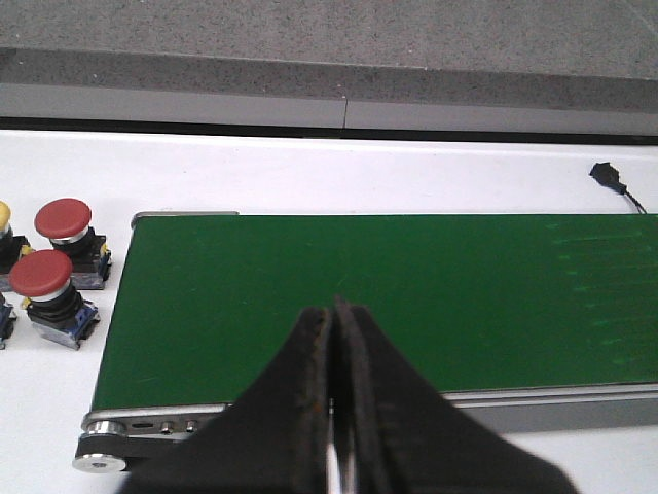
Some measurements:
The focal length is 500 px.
Query: Need the farther of the white table at (361,175) and the green conveyor belt at (410,298) from the camera.
Result: The white table.
Query: Does the camera see the spot at (362,339) from a shorter distance than the spot at (490,79)?
Result: Yes.
Query: Say how far the green conveyor belt at (410,298) is from the white table at (361,175). (Unit: metres) No need to be exact.
Result: Roughly 0.21 m.
